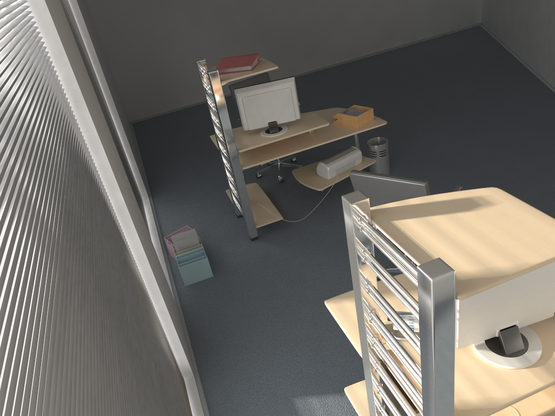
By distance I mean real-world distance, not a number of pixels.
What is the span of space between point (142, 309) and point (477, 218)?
148cm

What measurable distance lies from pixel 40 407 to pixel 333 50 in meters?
8.70

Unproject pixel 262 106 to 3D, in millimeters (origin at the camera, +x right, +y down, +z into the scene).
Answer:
(-126, -860, 4068)

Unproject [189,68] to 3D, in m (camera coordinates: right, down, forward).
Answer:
(-1.46, -2.32, 8.00)

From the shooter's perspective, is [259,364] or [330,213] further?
[330,213]

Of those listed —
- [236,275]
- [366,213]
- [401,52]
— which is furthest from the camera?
[401,52]

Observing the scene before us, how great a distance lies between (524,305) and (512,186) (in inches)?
116

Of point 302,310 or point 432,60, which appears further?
point 432,60

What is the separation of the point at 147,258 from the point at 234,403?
106 centimetres

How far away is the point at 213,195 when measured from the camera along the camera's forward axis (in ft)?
17.4

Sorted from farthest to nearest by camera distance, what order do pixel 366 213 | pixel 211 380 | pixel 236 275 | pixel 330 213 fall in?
pixel 330 213 → pixel 236 275 → pixel 211 380 → pixel 366 213

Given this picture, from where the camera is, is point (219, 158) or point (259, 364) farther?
point (219, 158)

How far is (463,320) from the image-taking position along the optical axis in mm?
1741

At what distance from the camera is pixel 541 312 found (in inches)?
72.2

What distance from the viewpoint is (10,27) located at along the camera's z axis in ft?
4.70

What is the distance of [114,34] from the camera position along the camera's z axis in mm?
7413

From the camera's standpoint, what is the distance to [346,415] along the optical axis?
8.93 feet

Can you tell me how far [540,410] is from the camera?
5.82 ft

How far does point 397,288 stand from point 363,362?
70 centimetres

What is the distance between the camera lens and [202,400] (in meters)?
2.95

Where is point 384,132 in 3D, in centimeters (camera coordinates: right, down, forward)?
(132, -93, 592)

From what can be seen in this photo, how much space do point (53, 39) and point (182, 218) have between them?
3.08 metres

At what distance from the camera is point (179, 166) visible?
242 inches
